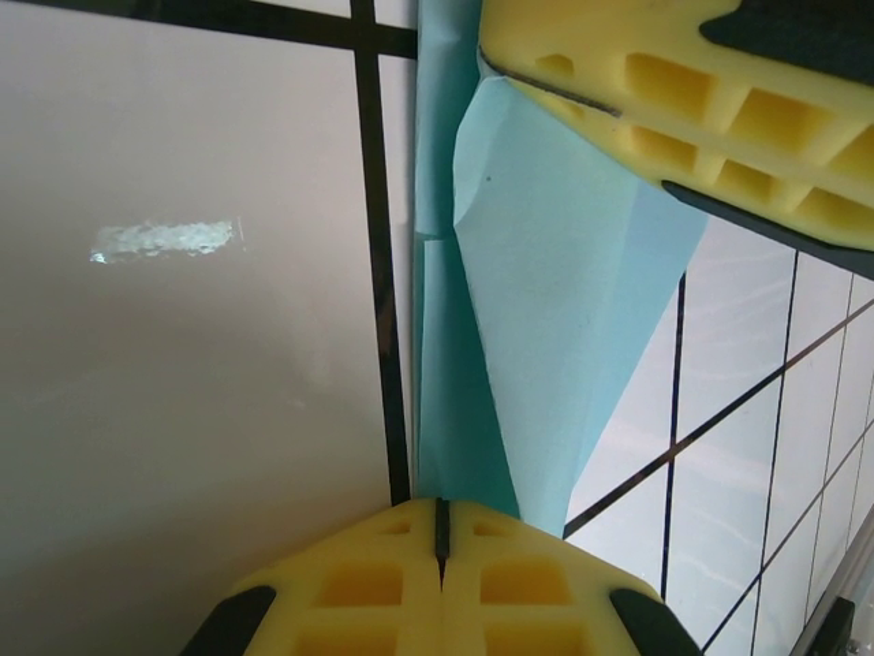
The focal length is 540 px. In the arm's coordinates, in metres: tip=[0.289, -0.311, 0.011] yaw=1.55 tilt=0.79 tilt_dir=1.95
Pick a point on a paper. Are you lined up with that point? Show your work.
Paper: pixel (553, 258)
Where the gripper would land if lowered vertically: (429, 520)
Offset right in the picture: about 0.019 m
Offset up in the picture: about 0.046 m
Picture right, in the arm's axes = (cos(yaw), sin(yaw)) = (cos(1.55), sin(1.55)) = (0.021, 1.000)
Picture up, in the arm's axes = (-sin(yaw), cos(yaw)) = (-1.000, 0.021)
Move = offset right * picture right + offset up * picture up = 0.019 * (0.021, 1.000) + 0.046 * (-1.000, 0.021) = (-0.046, 0.020) m
New position = tip + move = (0.289, -0.311) + (-0.046, 0.020) = (0.243, -0.291) m
Distance to move = sqrt((-0.046)^2 + 0.020^2) = 0.050 m
Lined up (within 0.02 m)? 0.050 >= 0.02, so no
